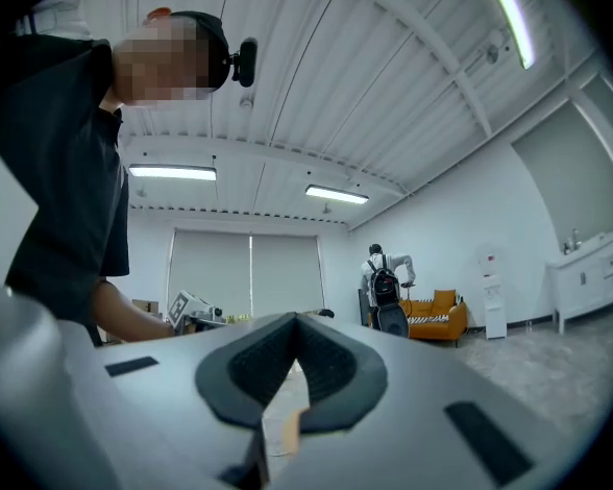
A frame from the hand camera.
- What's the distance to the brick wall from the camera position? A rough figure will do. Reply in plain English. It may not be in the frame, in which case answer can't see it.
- can't see it
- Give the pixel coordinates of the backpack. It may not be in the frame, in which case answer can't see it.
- [382, 286]
